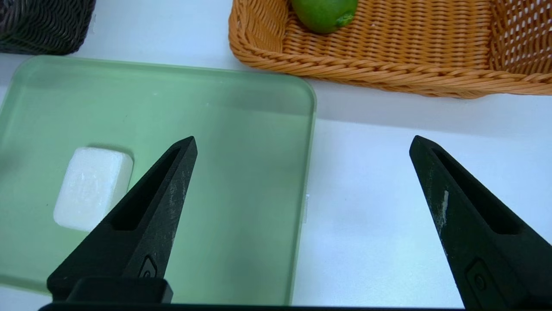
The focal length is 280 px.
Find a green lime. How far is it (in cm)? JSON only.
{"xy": [324, 13], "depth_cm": 28.3}
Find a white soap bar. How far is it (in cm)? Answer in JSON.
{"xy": [93, 188], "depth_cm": 28.8}
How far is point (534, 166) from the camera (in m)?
0.279
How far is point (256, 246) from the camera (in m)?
0.286
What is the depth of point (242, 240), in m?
0.289
